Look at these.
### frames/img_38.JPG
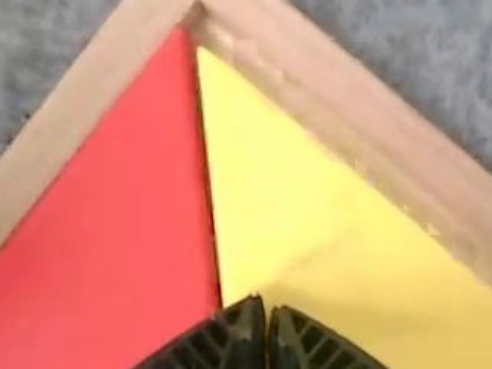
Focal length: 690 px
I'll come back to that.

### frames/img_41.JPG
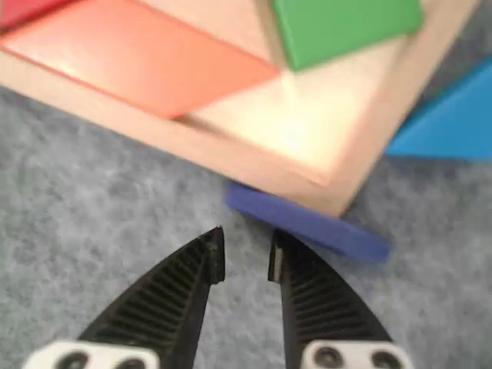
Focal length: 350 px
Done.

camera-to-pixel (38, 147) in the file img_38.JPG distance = 13 cm
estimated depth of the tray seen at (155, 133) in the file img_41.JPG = 10 cm
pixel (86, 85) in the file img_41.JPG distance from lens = 10 cm
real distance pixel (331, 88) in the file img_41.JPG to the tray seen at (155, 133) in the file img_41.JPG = 5 cm
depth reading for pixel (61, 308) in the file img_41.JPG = 14 cm
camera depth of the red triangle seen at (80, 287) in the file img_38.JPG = 13 cm
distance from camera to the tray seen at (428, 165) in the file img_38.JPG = 12 cm
